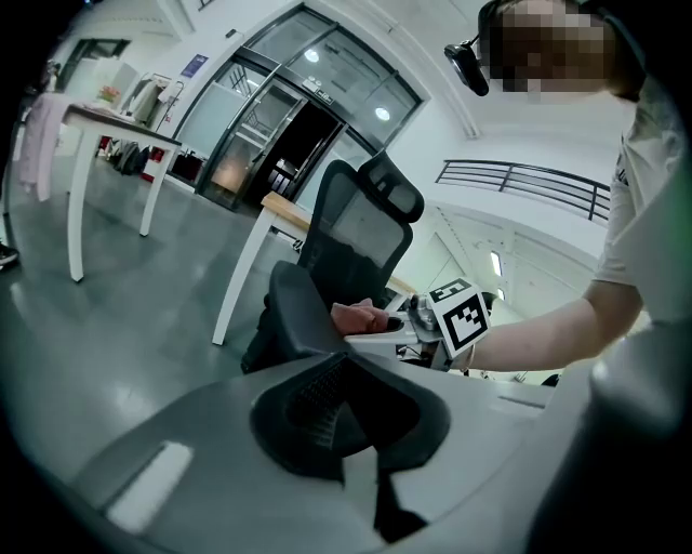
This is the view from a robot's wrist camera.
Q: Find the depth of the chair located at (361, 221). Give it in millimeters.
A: About 575mm
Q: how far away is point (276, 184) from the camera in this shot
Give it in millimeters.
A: About 2527mm
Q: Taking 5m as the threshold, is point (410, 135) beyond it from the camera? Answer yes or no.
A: No
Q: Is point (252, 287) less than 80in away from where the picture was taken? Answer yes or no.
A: Yes
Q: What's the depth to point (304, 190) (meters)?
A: About 2.682m
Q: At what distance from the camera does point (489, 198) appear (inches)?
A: About 75.1in
